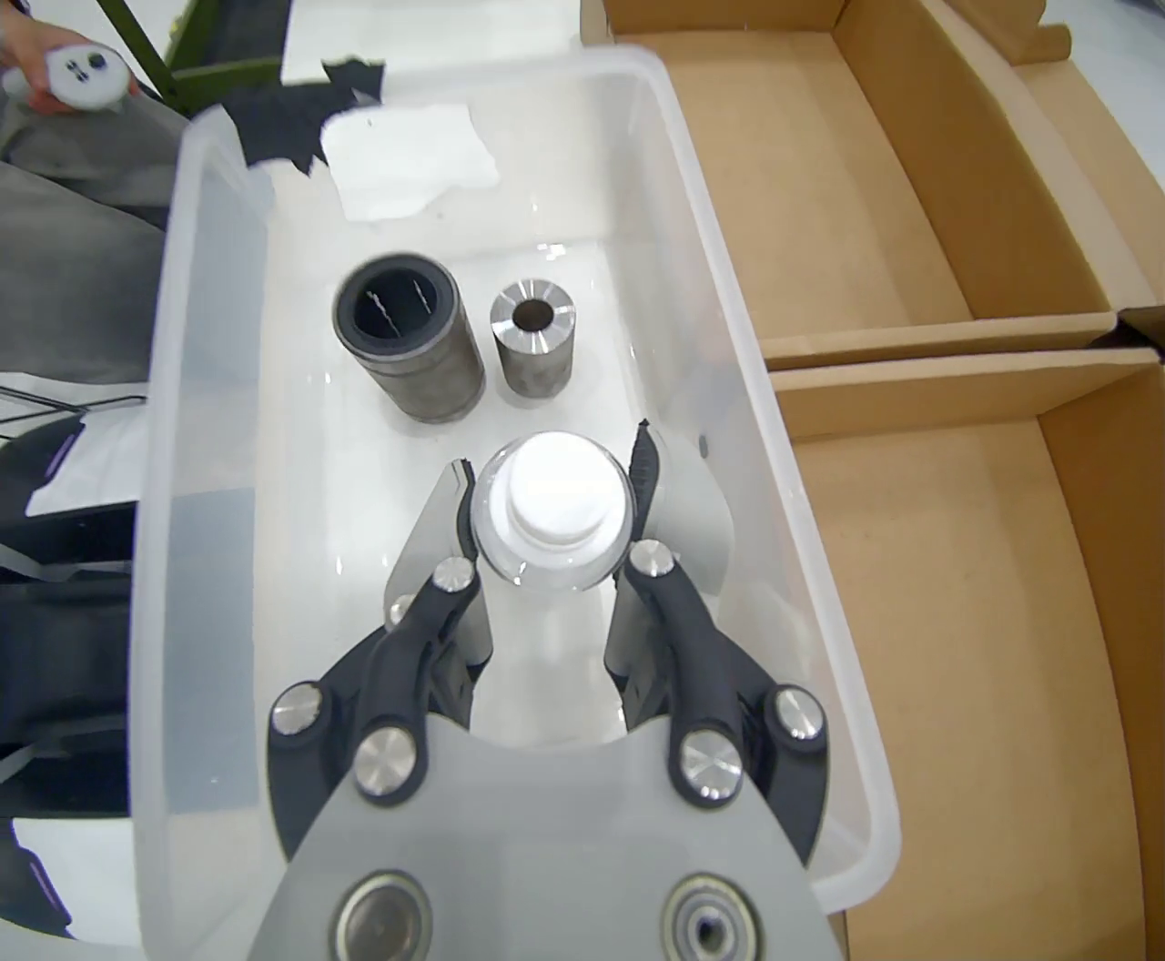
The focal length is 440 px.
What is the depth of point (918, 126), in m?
0.264
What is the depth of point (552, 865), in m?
0.048
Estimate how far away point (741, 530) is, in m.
0.152
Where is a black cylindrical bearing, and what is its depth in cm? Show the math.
Pixel: (402, 321)
Edges: (360, 268), (477, 400)
Size in the image = √((477 - 360)² + (400 - 268)²) = 176 px
True size ≈ 7.8 cm
Distance from the camera = focal length · true size / size in the image = 440 · 7.8 / 176 = 19.5 cm
